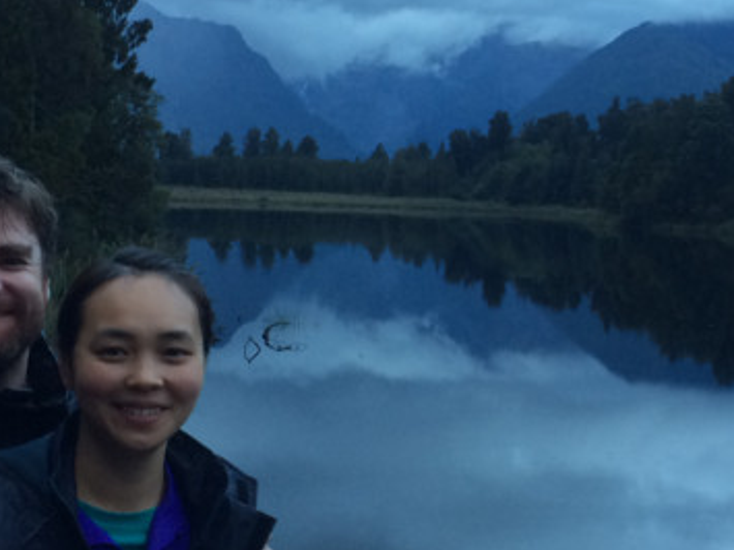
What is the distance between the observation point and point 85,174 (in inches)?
1077

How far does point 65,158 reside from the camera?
2488 centimetres

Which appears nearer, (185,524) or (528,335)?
(185,524)

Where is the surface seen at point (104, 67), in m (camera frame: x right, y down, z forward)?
(-5.81, -4.60, 30.11)

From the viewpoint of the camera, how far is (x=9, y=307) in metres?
2.26

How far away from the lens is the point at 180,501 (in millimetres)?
2217

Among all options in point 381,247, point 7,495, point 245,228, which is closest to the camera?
point 7,495

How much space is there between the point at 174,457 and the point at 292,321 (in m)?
26.1

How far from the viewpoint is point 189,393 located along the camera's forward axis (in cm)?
216

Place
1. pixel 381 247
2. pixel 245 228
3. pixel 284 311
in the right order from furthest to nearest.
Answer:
pixel 245 228, pixel 381 247, pixel 284 311

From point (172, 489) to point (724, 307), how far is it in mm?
32964

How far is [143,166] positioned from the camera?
104 ft

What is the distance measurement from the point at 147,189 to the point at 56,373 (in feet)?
94.9

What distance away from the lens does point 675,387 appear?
20914 mm

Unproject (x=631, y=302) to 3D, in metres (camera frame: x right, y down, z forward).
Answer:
(7.11, 0.75, 35.23)

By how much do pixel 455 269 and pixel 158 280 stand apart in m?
45.4

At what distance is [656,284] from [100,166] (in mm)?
19495

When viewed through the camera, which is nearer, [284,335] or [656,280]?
[284,335]

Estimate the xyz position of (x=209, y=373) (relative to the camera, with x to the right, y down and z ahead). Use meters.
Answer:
(-2.43, 1.53, 20.73)

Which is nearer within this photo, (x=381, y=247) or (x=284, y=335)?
(x=284, y=335)

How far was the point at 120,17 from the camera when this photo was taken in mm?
34011

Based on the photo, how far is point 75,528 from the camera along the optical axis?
201cm

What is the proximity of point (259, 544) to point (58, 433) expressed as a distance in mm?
363
